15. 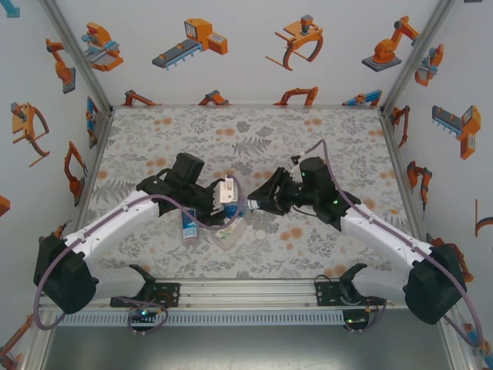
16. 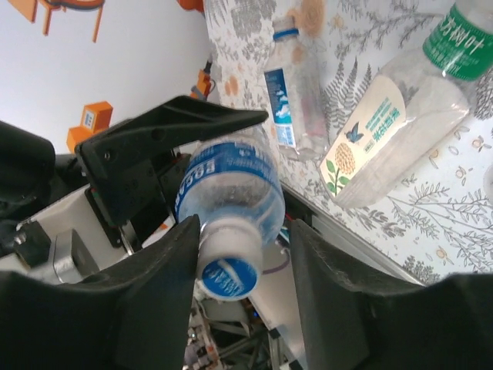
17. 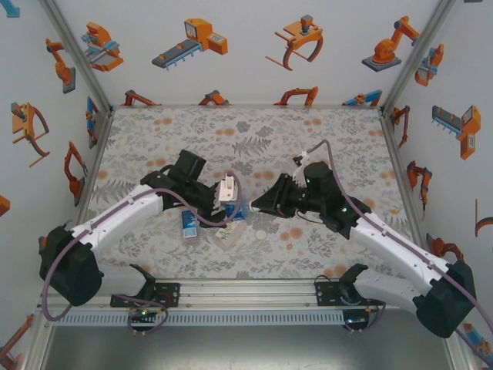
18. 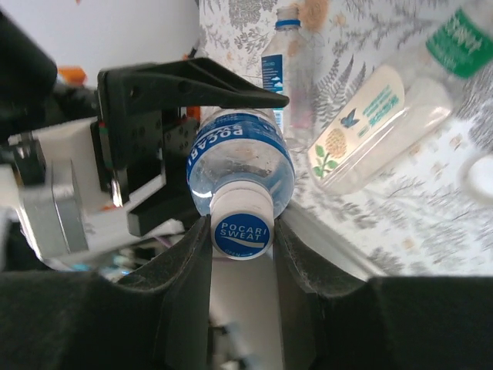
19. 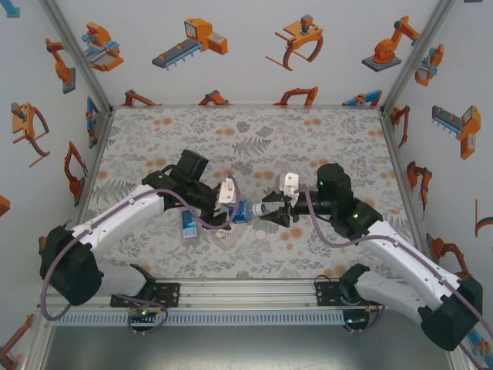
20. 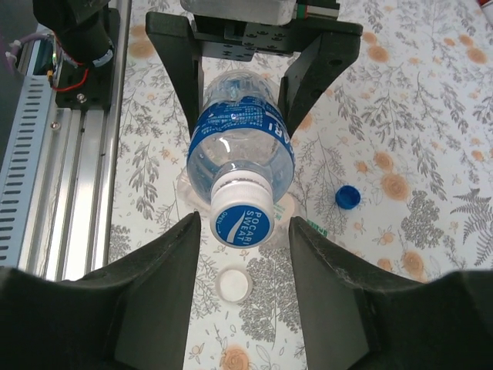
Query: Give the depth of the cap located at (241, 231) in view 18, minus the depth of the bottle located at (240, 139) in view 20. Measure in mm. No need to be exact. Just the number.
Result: -37
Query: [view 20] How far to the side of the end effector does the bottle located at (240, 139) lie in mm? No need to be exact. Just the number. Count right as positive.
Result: -2
